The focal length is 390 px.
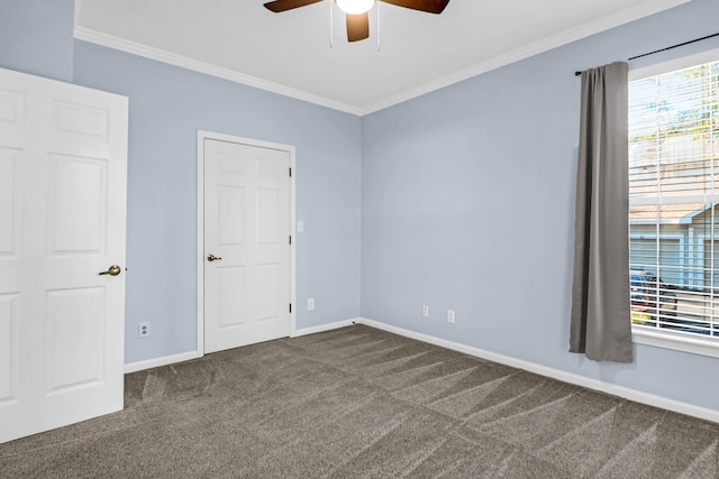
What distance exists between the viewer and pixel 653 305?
2.67 m

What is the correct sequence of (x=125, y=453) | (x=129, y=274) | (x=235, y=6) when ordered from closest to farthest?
(x=125, y=453)
(x=235, y=6)
(x=129, y=274)

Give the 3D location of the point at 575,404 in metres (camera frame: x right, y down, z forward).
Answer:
(1.45, 1.11, 2.62)

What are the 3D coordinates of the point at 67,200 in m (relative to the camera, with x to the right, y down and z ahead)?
(-1.73, -0.23, 2.32)

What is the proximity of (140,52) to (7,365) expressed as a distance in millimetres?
2494

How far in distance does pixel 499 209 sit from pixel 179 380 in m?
3.00

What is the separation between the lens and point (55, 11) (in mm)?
2381

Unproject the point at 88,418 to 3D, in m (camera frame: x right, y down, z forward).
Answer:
(-1.66, 1.10, 2.38)

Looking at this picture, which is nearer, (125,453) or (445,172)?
(125,453)

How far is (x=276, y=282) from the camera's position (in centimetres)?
416

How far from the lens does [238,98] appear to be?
3840 mm

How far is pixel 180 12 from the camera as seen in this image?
2729 millimetres

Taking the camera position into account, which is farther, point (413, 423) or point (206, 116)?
point (206, 116)

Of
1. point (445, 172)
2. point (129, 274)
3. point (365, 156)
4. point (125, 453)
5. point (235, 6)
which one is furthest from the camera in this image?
point (365, 156)

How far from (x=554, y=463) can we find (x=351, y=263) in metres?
3.16

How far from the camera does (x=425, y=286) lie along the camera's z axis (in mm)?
4109

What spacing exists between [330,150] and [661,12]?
3.12 meters

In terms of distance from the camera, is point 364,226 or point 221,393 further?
point 364,226

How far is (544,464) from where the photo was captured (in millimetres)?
1957

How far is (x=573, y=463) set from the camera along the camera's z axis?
6.46 ft

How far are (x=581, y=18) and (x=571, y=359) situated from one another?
2505 mm

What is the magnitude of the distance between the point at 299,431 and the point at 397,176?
2925 millimetres

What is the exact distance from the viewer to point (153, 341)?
3.34m
